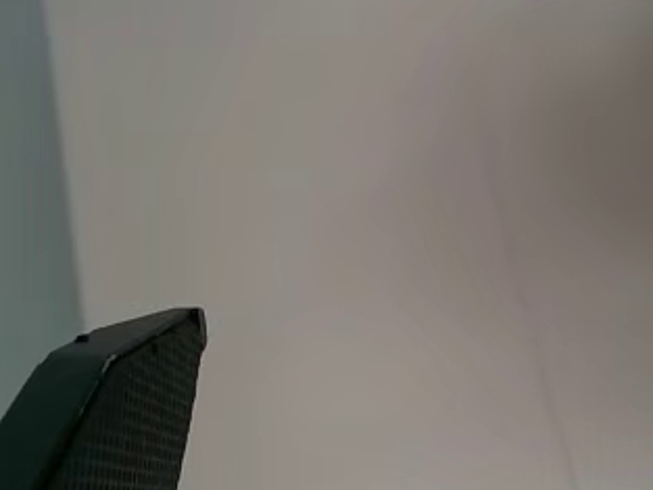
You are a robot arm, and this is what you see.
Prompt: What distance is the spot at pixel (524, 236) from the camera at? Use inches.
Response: ~13.5 in

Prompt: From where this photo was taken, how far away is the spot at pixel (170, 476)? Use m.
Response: ~0.091 m

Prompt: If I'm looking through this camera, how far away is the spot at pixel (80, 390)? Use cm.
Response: ~7.2 cm

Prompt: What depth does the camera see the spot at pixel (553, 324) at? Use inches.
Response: ~13.0 in

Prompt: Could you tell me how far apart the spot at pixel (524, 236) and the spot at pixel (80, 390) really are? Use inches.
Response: ~11.4 in

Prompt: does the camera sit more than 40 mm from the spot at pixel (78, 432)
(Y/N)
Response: Y

